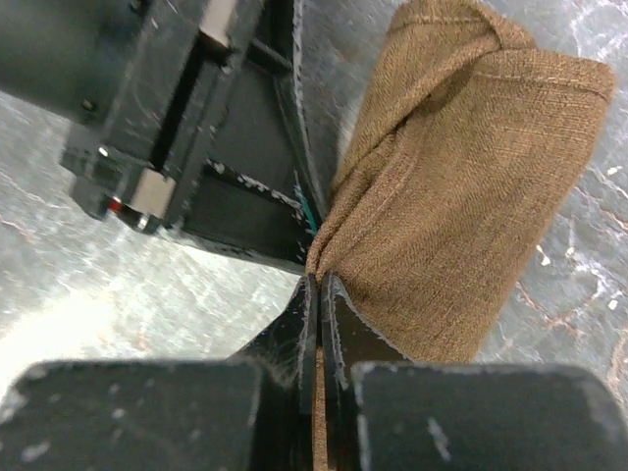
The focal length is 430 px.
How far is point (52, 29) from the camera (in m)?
0.090
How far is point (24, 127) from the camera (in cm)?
20.1
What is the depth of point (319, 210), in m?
0.161
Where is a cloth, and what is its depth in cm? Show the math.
Position in the image: (482, 115)
Opposite edges: (353, 136), (545, 229)
Size in pixels = √((545 − 353)² + (229 − 136)²) = 213 px
Actual size ≈ 7.8 cm
Distance from the camera = focal length × actual size / size in pixels = 430 × 7.8 / 213 = 15.7 cm
